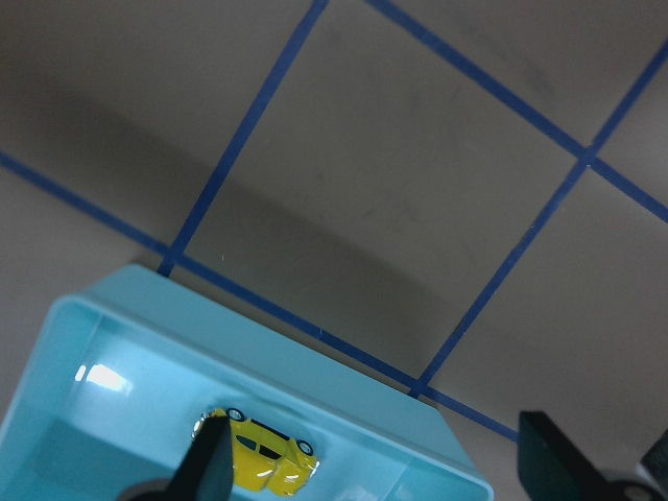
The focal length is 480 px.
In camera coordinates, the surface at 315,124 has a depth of 37 centimeters.
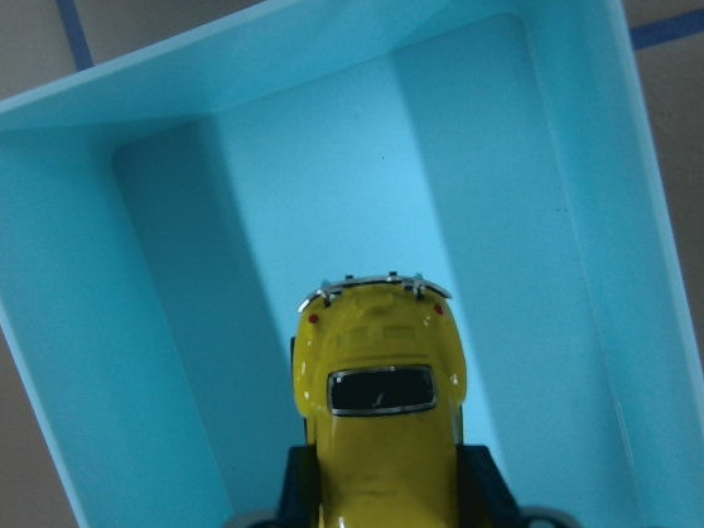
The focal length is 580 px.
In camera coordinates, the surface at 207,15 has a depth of 30 centimeters.
